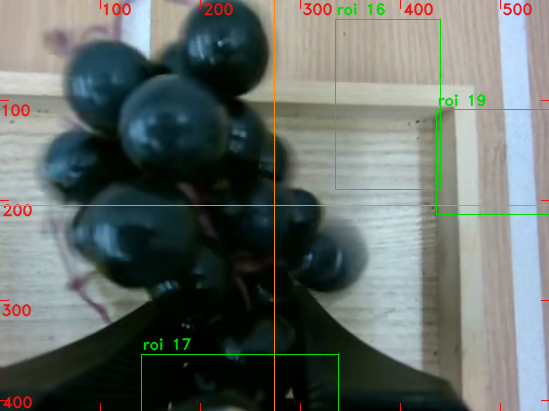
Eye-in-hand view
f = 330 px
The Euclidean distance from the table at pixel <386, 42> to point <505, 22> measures 5.4 centimetres.
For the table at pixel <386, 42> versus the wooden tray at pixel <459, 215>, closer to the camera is the wooden tray.
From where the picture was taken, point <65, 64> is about 13.7 centimetres away.
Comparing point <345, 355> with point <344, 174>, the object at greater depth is point <344, 174>.
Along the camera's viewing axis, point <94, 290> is 12.4 centimetres out.
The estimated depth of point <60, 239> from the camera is 12.5 centimetres.
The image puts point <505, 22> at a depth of 14.5 centimetres.
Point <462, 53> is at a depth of 14.3 centimetres.
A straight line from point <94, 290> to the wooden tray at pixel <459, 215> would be 13.6 centimetres long.
